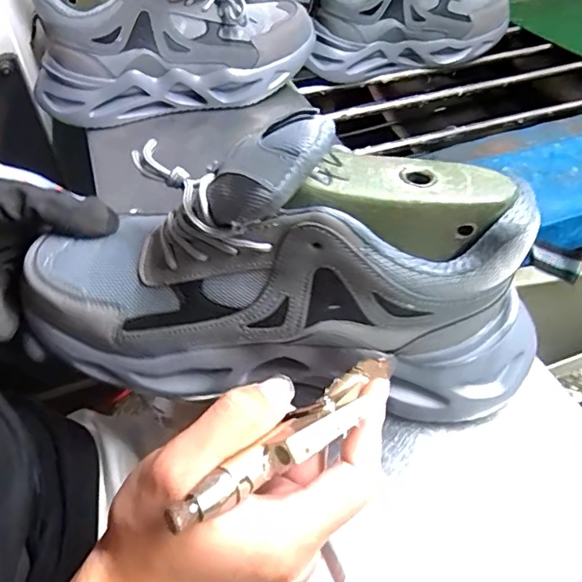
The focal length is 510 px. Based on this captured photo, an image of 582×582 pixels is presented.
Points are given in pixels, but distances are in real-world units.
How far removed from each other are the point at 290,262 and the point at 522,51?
2.106 ft

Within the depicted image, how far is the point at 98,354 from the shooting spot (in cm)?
29.9

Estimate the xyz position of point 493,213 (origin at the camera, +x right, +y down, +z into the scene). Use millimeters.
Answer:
(89, -35, 230)

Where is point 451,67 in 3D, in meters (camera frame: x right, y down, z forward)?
(0.218, -0.304, 0.677)

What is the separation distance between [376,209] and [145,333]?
143 millimetres

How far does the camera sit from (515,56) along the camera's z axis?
693mm

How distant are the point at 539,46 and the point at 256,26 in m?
0.433

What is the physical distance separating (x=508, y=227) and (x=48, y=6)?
1.499ft

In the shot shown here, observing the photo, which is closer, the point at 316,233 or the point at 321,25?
the point at 316,233

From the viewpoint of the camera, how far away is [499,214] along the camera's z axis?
9.07 inches

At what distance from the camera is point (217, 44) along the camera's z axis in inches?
19.71

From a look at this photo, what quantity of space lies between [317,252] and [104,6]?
38.6 centimetres

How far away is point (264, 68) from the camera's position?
0.518 m

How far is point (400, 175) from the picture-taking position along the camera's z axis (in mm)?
236

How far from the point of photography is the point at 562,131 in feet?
1.706

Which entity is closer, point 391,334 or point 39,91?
point 391,334

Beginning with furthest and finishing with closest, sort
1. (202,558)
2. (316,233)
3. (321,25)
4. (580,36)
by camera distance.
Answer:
(580,36) → (321,25) → (316,233) → (202,558)

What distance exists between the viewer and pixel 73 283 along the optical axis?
0.932 ft

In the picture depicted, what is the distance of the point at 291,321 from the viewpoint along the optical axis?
0.269 m

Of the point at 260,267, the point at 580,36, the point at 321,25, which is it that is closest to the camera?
the point at 260,267

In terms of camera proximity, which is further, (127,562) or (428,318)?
(428,318)

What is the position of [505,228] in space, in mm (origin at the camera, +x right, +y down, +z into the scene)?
(94, -28, 230)
